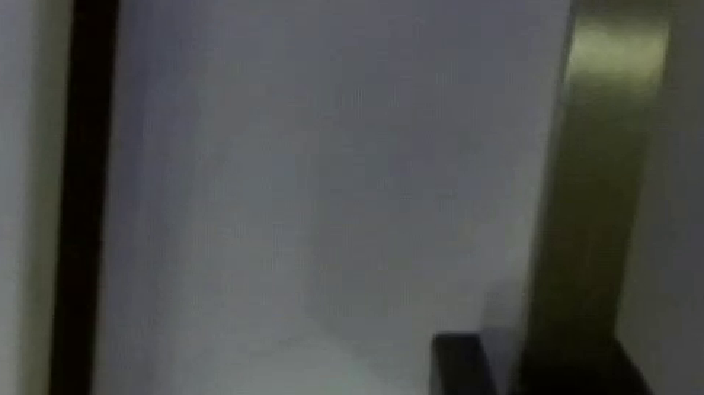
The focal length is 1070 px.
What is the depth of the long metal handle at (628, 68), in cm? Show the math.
Actual size ≈ 1.3 cm
Edge pixels: (566, 57), (662, 75)
Size in the image = √((662 − 566)² + (75 − 57)²) = 98 px
Depth = focal length × actual size / size in the image = 1070 × 1.3 / 98 = 14.2 cm
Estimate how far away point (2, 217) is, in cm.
15.5
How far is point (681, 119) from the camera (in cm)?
15.4
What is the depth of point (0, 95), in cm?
15.2
